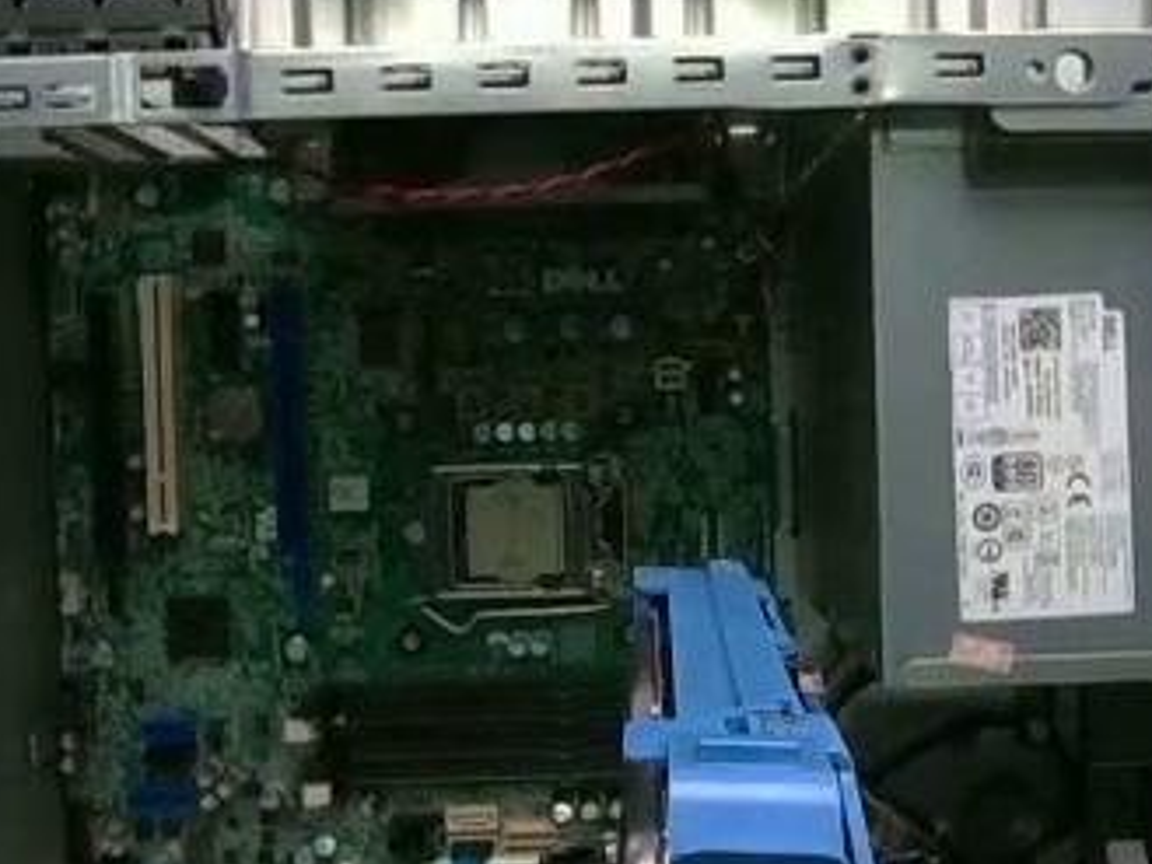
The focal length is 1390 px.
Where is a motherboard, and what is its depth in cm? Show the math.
Pixel: (376, 449)
Edge pixels: (56, 530), (774, 509)
Size in pixels = sqrt((774 - 56)^2 + (530 - 509)^2) = 718 px
Actual size: about 24.5 cm
Distance = focal length * actual size / size in pixels = 1390 * 24.5 / 718 = 47.4 cm
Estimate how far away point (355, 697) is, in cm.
47.1
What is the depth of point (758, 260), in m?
0.474
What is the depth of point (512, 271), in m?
0.473
